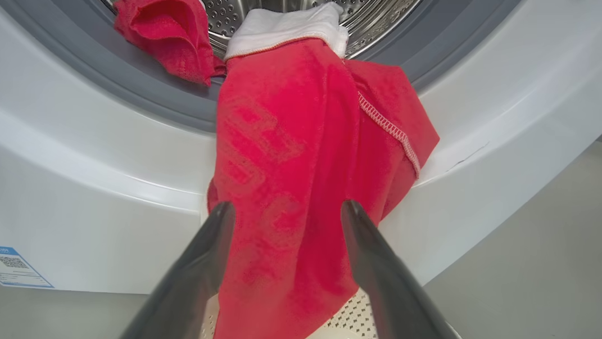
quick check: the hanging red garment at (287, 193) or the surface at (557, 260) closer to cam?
The hanging red garment at (287, 193)
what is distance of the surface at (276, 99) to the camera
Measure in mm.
165 millimeters
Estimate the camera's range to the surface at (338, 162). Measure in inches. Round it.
7 inches
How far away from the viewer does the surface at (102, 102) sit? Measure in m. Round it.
0.18 meters
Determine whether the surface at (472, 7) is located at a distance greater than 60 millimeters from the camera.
Yep
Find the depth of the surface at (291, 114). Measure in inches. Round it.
6 inches
